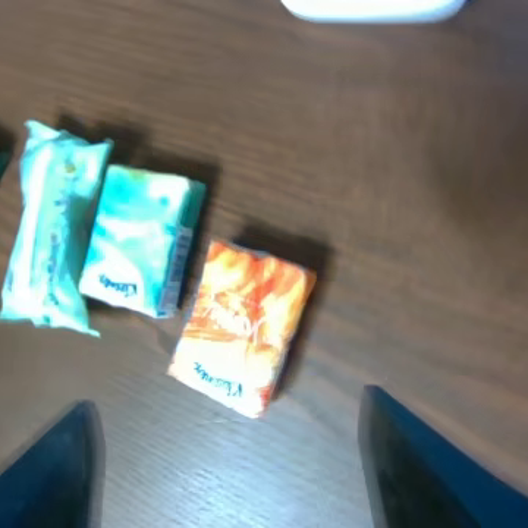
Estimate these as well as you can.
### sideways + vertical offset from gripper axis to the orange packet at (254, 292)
right 1.6 cm / down 3.4 cm

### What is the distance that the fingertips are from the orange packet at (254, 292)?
12.9 cm

